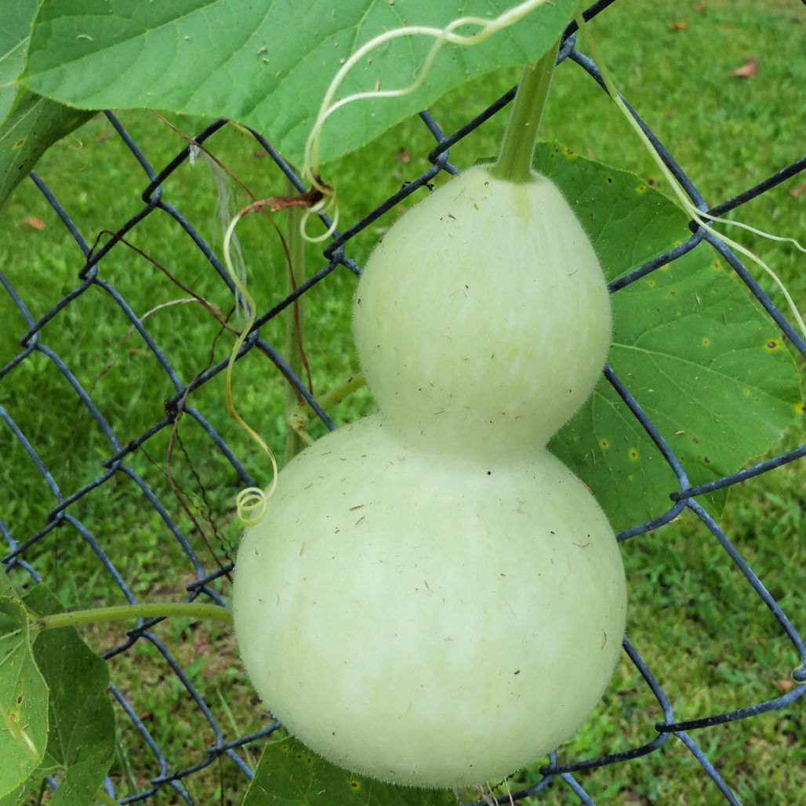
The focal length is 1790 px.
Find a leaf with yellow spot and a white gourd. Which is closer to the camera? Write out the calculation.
Leaf with yellow spot: at (667, 353), depth ≈ 83.0 cm
White gourd: at (445, 509), depth ≈ 70.2 cm
Depths: 70.2 < 83.0
Answer: white gourd
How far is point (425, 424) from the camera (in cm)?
71.1
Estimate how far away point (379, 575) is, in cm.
68.5
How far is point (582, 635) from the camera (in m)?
0.706
